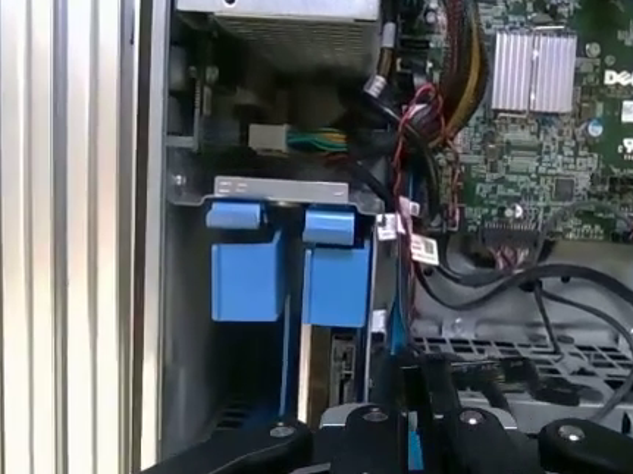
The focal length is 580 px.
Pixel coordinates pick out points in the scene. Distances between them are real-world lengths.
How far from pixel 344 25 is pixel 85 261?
244 millimetres

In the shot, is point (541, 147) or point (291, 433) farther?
point (541, 147)

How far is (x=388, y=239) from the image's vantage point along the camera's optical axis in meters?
0.270

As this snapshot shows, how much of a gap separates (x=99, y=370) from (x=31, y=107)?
0.161 m

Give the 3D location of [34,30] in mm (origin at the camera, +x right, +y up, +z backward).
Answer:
(-164, 121, -343)

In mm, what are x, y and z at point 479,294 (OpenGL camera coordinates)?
(96, -34, -339)

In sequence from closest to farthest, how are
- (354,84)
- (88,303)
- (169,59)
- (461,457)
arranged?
(461,457) < (169,59) < (354,84) < (88,303)

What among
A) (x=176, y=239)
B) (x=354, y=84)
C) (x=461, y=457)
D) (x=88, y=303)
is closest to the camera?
(x=461, y=457)

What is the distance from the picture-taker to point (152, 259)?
18.8cm

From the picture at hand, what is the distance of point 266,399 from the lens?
293 mm

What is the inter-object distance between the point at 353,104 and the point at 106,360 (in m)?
0.214

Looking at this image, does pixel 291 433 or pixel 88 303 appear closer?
pixel 291 433

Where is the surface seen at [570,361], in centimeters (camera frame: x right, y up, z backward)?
(13.6, -6.7, -30.5)

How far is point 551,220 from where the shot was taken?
0.313 metres

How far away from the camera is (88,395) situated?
368 millimetres

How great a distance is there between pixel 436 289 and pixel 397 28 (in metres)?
0.151

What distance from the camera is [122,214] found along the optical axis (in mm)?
354

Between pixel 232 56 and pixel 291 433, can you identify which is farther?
pixel 232 56

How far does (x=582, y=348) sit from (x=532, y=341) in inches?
1.11

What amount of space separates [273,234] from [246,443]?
10.7cm

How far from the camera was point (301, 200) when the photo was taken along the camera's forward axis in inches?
7.53

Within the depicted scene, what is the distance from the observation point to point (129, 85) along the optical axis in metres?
0.345

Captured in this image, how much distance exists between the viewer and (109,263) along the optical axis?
358 mm
